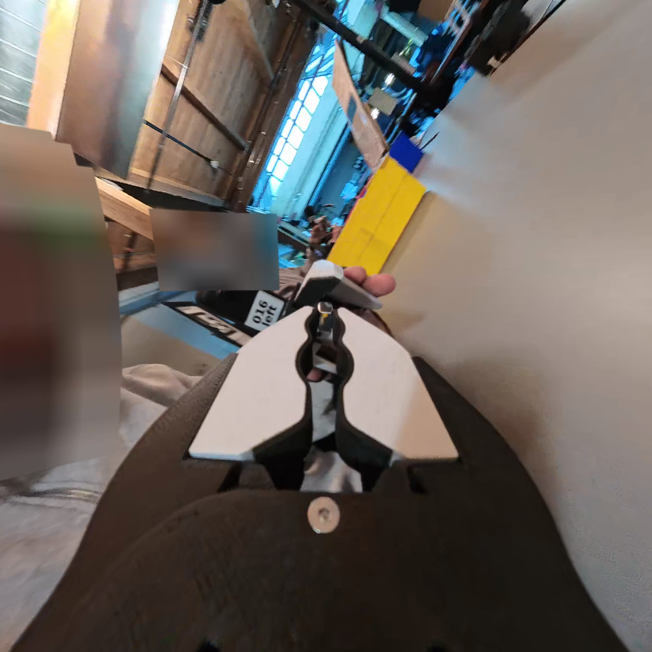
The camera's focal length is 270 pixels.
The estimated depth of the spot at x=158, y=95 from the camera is 324.3 centimetres.
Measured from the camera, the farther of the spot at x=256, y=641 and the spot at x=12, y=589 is the spot at x=12, y=589.
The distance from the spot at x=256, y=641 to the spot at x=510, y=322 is 19.4 centimetres.
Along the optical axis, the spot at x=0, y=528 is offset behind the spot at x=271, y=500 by 16.6 centimetres.
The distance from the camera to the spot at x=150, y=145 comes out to 353.3 centimetres.
